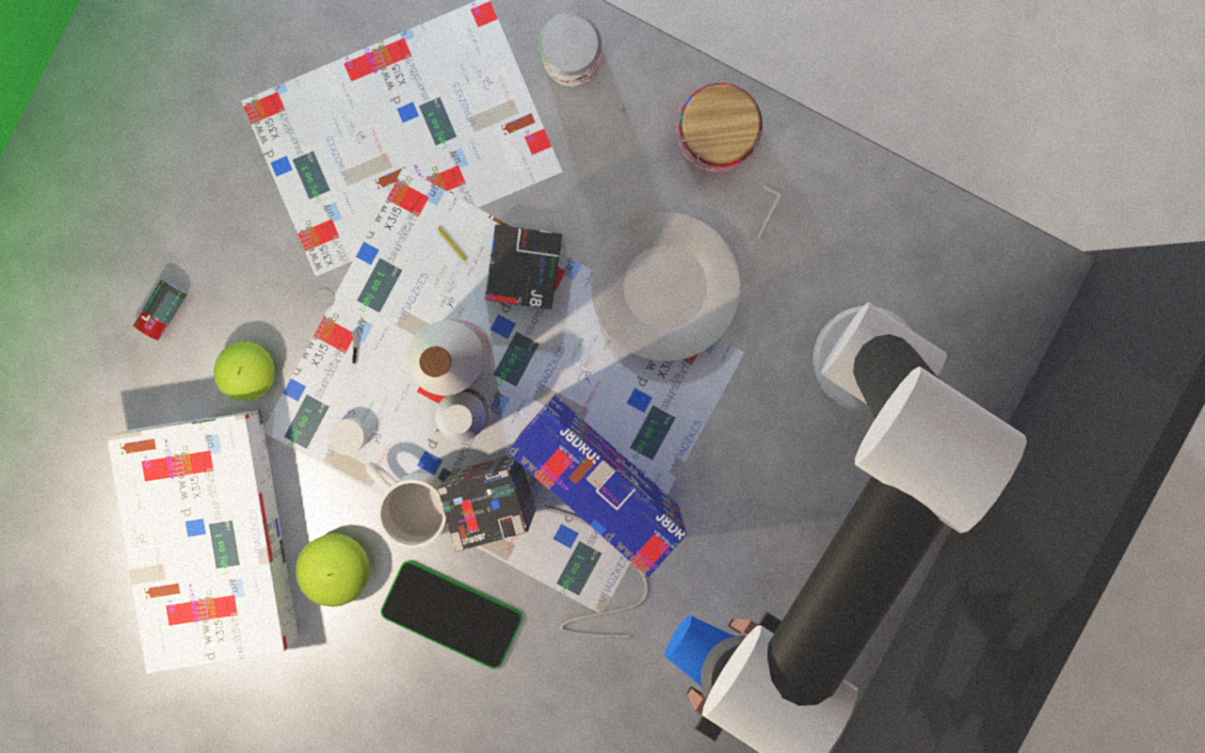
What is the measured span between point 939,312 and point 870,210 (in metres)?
0.137

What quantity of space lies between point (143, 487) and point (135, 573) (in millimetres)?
93

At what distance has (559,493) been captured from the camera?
79.36 inches

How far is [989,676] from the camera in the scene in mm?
1836

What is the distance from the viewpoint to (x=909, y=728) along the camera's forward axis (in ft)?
6.637

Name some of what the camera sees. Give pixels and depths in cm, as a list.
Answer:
- can (570, 49): 215.8 cm
- cylinder (347, 436): 226.7 cm

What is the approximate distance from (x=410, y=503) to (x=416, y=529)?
0.030 metres

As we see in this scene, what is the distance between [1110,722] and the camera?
2949 millimetres

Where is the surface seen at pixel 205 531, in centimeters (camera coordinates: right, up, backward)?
(-42.3, -16.5, -220.4)

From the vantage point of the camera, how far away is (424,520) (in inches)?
90.47

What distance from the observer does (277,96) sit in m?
2.284

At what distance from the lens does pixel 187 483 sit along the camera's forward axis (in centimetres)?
220.2

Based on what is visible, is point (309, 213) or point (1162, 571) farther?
point (1162, 571)

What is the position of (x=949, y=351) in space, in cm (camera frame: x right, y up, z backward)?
(38.4, 2.8, -229.0)

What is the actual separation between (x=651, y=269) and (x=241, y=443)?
19.12 inches

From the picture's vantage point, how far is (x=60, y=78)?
2.285m

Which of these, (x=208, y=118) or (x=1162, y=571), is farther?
(x=1162, y=571)
